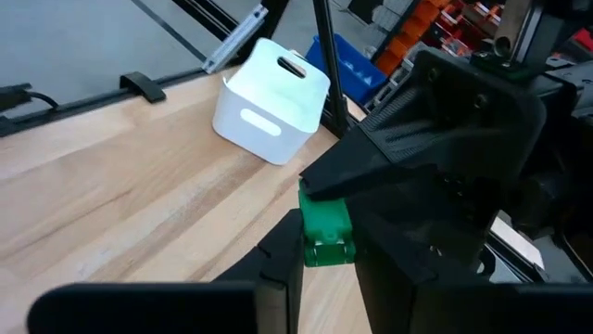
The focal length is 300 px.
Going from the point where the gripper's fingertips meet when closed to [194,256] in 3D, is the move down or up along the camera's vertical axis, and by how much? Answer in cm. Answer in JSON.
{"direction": "down", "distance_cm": 6.9}

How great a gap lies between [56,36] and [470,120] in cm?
200.0

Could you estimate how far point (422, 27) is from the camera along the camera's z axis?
2.13m

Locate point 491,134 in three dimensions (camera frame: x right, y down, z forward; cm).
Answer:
(6.4, -1.2, 9.8)

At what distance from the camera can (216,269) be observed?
0.990ft

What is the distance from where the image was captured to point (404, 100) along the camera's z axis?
0.12 m

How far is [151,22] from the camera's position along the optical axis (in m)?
1.98

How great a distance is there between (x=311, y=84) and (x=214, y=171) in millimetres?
241

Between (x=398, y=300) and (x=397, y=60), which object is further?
(x=397, y=60)

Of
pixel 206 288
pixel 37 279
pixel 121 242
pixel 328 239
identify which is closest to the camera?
pixel 206 288

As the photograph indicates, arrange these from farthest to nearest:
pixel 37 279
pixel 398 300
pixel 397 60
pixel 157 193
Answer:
pixel 397 60 > pixel 157 193 > pixel 37 279 > pixel 398 300

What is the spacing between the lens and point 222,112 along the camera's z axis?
1.296ft

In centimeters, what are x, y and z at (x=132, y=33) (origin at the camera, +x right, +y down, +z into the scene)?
(-100.5, -81.9, 180.4)

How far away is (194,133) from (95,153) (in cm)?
11.9

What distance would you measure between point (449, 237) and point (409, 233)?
0.72 inches

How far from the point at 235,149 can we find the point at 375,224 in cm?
35.5

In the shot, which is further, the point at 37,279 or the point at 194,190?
the point at 194,190

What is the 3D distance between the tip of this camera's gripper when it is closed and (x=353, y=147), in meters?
0.03

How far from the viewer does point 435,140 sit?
0.10m

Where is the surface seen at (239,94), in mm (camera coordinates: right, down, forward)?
(-72, -93, 372)

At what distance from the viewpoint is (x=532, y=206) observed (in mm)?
121

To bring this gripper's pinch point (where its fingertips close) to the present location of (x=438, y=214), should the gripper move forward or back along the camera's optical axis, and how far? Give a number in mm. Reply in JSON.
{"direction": "forward", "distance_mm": 23}

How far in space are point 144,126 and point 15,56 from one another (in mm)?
1487

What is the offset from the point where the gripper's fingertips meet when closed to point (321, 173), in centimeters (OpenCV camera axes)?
(-0.2, -1.7, 0.4)

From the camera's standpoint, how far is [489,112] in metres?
0.10

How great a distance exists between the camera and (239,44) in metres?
0.52

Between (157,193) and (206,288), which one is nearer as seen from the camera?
(206,288)
